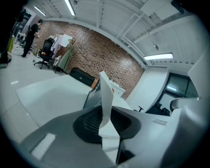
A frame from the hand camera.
Question: If I'm looking through this camera, how far away is the spot at (68, 55)? No need to be exact.
Answer: about 144 centimetres

Question: How far is the spot at (132, 88) from me, looking through this camera? No need to be exact.
Answer: about 262 centimetres

Question: Of the spot at (84, 90) and the spot at (136, 83), which is a longer way from the camera?
Answer: the spot at (136, 83)

Question: dist the spot at (84, 90) to the spot at (65, 45)? No need to be exact.
Answer: about 223 centimetres

Question: Camera-to-spot at (65, 45) range? No need to be exact.
Answer: about 129 centimetres

Question: Is the spot at (69, 49) nearer the camera than the spot at (107, 68) is?
Answer: yes

